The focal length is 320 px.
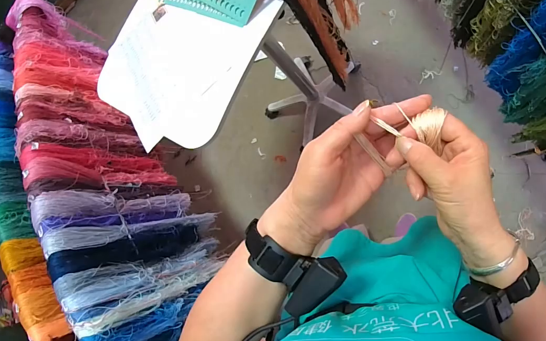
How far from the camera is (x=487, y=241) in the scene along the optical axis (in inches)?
8.82

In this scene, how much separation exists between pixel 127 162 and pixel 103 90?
1.125 feet

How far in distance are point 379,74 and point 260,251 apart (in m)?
1.22

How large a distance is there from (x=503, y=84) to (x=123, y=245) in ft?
3.44

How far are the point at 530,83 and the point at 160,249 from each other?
3.319ft

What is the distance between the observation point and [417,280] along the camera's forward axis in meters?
0.34

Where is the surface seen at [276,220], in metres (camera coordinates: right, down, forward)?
(0.002, 0.045, 0.293)

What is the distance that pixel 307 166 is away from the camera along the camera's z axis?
270mm

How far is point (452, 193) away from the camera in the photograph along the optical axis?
229mm

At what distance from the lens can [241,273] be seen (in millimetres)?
300

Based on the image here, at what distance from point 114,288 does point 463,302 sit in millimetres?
656

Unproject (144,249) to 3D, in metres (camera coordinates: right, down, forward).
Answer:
(-0.338, 0.190, 0.762)

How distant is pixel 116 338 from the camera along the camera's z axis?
0.54m

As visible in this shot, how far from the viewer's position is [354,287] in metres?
0.36

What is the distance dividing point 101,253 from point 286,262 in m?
0.53

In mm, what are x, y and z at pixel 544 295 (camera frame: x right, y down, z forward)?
(254, 123, 211)

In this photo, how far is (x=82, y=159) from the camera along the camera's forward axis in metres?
0.71

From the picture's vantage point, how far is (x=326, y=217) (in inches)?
11.50
